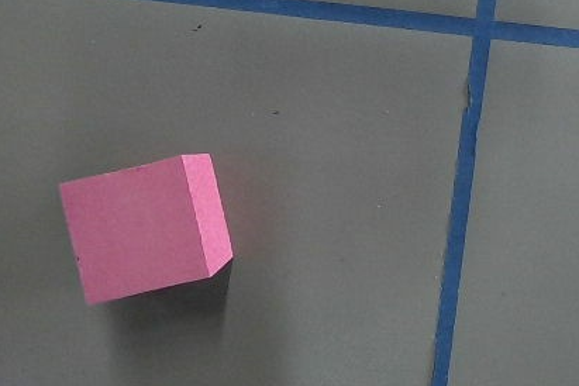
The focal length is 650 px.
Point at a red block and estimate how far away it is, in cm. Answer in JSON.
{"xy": [145, 228], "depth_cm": 30.7}
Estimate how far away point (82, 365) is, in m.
0.372
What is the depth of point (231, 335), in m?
0.370
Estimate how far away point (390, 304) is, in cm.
36.8
